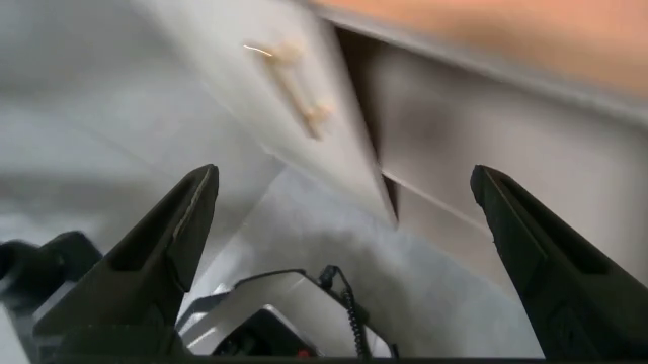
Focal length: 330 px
**Question:** am i right that the surface at (47, 133) is further from camera than the surface at (506, 142)
(A) Yes (B) No
**Answer:** A

**Question:** what is distance of the surface at (463, 149) to the camera
(A) 15.2 in (B) 9.6 in (C) 38.2 in (D) 24.1 in
**Answer:** A

**Question:** Between the surface at (313, 335) and the surface at (369, 112), which is at greater depth?
(A) the surface at (369, 112) (B) the surface at (313, 335)
**Answer:** B

**Question:** Next, the distance between the surface at (432, 339) and the surface at (183, 160).
(A) 10.3 in (B) 17.1 in (C) 28.3 in
**Answer:** C

**Question:** Guess how far the surface at (432, 339) is from the lens.
(A) 29.4 in (B) 6.2 in (C) 2.9 in (D) 13.5 in
**Answer:** A

**Question:** In this picture, how far from the camera is the surface at (183, 160)?
(A) 67.8 in (B) 31.5 in
**Answer:** B

